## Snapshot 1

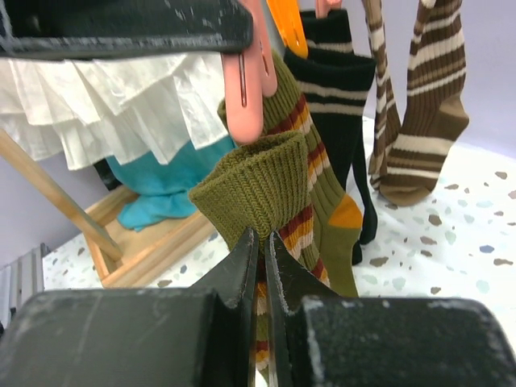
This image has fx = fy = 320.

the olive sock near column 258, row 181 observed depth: 0.134 metres
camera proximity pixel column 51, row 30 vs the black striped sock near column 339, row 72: pixel column 51, row 30
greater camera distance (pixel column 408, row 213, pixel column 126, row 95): pixel column 408, row 213
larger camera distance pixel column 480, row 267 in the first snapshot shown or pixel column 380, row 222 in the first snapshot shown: pixel column 380, row 222 in the first snapshot shown
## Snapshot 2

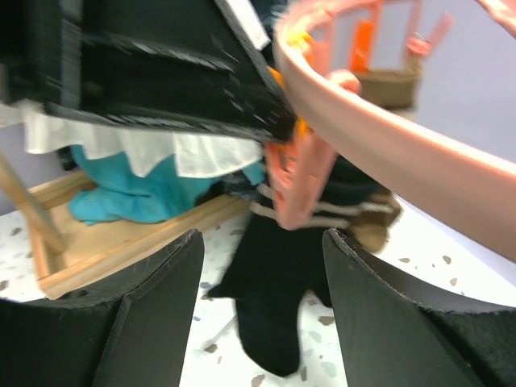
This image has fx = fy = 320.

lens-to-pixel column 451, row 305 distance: 0.062 metres
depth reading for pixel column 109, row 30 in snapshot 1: 0.110 metres
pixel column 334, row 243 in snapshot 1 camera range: 0.335 metres
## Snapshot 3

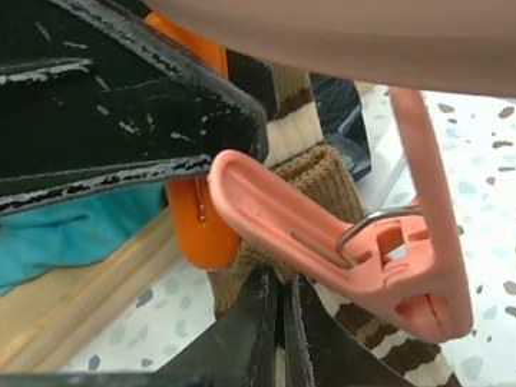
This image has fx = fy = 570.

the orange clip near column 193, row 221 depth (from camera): 0.124 metres
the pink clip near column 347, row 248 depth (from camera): 0.128 metres
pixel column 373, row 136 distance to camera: 0.582 metres
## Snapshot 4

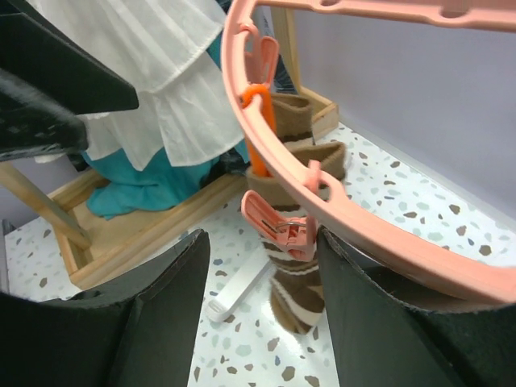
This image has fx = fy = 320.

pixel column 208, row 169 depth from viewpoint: 0.553 metres
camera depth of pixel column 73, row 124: 0.126 metres
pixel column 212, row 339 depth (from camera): 0.439 metres
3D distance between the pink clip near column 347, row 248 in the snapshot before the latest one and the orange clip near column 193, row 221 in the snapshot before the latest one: 0.035 metres
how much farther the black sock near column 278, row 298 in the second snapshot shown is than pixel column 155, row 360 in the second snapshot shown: 0.198 metres
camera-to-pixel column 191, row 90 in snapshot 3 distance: 0.108 metres
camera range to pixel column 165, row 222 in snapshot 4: 0.529 metres
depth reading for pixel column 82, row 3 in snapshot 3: 0.101 metres
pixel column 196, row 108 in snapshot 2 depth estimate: 0.112 metres
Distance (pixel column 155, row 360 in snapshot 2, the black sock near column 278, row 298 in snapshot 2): 0.208 metres
